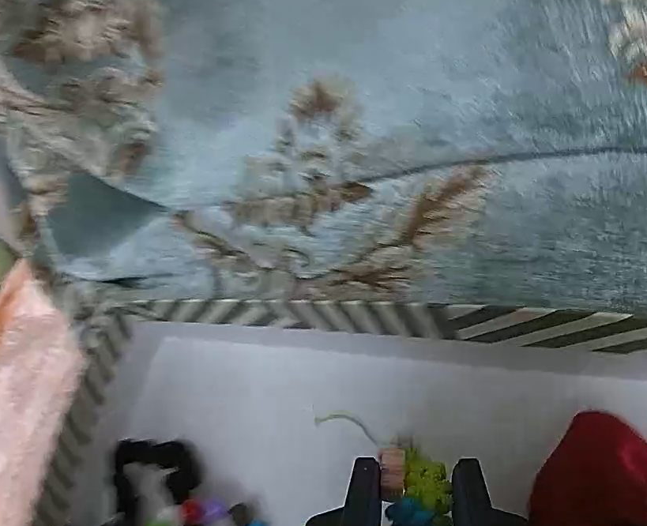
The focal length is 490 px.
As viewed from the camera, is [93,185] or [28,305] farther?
[28,305]

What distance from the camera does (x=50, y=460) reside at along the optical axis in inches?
8.06

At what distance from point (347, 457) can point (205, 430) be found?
0.248 ft

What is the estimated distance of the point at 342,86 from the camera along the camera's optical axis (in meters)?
0.198

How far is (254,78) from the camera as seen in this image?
224 millimetres

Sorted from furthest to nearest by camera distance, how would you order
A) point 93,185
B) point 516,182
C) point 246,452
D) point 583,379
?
point 93,185 → point 246,452 → point 516,182 → point 583,379

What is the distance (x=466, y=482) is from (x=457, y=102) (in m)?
0.135

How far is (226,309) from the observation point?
0.197m

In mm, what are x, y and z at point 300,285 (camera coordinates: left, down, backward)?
(9, 8, -183)

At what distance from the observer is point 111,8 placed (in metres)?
0.244

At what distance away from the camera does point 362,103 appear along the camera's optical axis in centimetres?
19.5

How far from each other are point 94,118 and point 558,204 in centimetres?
26.2

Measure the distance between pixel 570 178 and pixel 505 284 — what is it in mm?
46

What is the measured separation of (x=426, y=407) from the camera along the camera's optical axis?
155 millimetres

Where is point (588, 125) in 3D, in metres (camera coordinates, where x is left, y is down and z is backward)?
(-0.089, -0.052, -0.147)

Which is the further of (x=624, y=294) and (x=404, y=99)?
(x=404, y=99)

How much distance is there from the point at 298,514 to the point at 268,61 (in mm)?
191

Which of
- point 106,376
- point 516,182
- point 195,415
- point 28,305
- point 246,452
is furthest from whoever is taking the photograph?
point 28,305

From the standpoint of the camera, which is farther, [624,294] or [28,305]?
[28,305]

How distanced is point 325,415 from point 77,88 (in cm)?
24.4

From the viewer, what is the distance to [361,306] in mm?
154

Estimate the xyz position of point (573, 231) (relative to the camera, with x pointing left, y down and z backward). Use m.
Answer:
(-0.084, -0.013, -0.151)

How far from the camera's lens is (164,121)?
0.270 meters
